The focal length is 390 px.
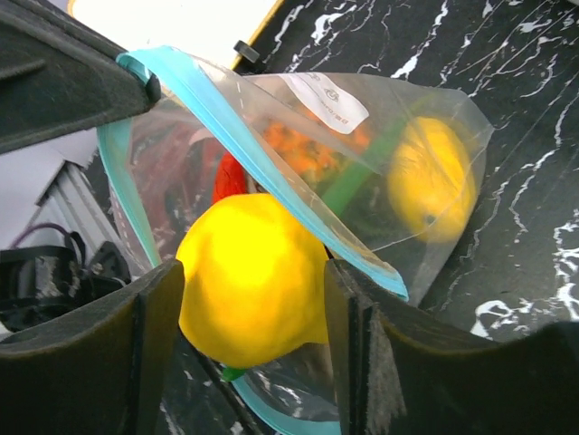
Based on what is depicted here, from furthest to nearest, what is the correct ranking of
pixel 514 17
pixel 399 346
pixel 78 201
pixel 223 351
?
1. pixel 78 201
2. pixel 514 17
3. pixel 223 351
4. pixel 399 346

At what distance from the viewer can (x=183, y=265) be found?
0.155 m

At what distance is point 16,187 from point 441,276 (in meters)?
0.641

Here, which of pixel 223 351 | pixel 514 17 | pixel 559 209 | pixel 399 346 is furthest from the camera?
pixel 514 17

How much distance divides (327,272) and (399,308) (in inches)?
1.78

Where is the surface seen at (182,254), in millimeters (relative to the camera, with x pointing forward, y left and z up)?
(159, 44, -15)

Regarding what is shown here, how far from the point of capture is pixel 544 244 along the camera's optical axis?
28.1 centimetres

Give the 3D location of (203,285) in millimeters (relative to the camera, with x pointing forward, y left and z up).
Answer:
(148, 33, -26)

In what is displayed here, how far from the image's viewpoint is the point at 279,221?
15.8 centimetres

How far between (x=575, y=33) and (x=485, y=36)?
0.064 meters

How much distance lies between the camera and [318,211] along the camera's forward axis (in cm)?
15.4

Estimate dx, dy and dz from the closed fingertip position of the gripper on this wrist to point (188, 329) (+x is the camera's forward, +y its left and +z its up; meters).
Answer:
(0.002, 0.025, -0.025)

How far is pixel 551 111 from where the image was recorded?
30.3 cm

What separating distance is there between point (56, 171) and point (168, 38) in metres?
0.334

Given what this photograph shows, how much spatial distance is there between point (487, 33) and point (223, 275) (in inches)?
13.12

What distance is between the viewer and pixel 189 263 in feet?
0.503

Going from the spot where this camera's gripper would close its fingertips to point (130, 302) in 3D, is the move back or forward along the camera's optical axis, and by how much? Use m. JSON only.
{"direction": "back", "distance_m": 0.054}

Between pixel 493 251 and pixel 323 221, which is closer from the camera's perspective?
pixel 323 221

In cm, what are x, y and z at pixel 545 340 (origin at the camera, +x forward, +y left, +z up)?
(3.8, -2.5, -1.2)

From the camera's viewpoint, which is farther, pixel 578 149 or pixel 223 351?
pixel 578 149

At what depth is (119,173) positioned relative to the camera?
16.0 cm

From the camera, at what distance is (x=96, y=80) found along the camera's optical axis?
0.420 ft

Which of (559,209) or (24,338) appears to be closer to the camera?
(24,338)

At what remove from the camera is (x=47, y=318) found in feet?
1.193

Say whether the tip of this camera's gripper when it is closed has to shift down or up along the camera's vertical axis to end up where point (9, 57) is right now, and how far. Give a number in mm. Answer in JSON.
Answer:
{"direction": "up", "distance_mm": 71}

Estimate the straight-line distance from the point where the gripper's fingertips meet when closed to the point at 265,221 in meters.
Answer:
0.020

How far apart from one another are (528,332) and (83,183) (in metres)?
0.612
